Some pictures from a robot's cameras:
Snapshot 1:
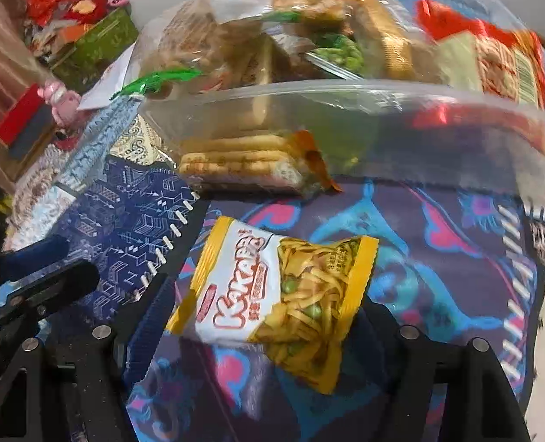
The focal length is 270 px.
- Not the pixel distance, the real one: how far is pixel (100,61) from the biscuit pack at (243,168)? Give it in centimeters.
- about 124.4 centimeters
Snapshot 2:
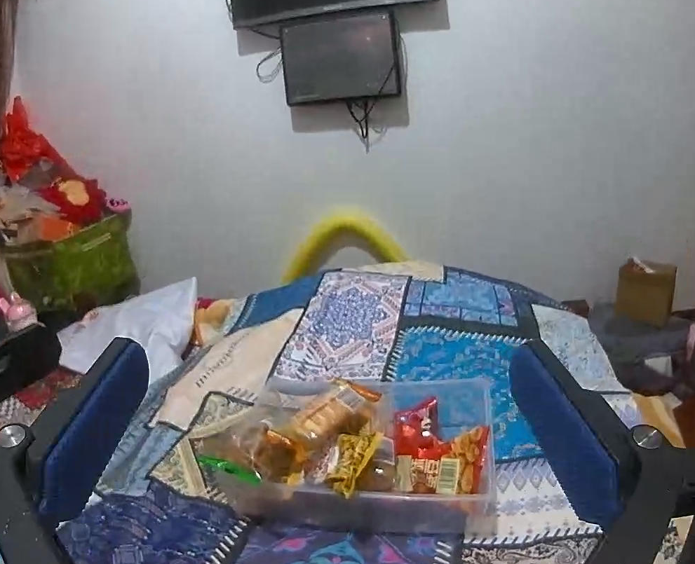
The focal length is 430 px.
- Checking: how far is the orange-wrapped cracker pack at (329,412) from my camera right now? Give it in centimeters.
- about 38.9 centimeters
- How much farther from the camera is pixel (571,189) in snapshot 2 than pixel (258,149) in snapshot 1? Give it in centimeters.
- 125.1 centimeters
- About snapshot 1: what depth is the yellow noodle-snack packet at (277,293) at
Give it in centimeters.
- about 10.5 centimeters
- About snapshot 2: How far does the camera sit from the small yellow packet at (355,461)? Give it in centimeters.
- about 35.1 centimeters
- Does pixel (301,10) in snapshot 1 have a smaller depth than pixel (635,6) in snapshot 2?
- yes
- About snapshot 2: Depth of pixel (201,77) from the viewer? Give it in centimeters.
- about 145.3 centimeters
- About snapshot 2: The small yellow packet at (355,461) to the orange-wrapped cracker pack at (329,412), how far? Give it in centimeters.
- about 5.6 centimeters
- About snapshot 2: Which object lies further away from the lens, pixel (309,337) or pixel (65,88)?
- pixel (65,88)
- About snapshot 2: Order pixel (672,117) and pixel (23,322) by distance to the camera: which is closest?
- pixel (23,322)
